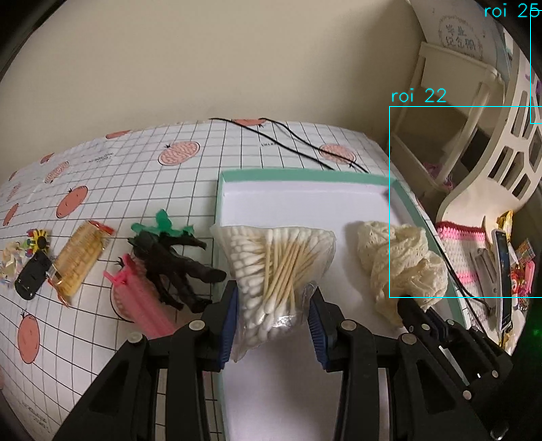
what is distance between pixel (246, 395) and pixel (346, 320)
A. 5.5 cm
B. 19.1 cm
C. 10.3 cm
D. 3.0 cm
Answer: C
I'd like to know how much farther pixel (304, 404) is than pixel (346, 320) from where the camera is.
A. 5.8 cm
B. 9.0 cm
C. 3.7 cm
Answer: C
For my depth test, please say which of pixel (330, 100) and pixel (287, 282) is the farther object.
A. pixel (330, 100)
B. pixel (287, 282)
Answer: A
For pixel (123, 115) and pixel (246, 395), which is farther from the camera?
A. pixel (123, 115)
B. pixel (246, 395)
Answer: A
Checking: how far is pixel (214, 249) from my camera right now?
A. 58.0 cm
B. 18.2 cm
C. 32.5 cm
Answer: B
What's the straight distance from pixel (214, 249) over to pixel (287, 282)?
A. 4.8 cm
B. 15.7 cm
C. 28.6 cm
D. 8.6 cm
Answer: D
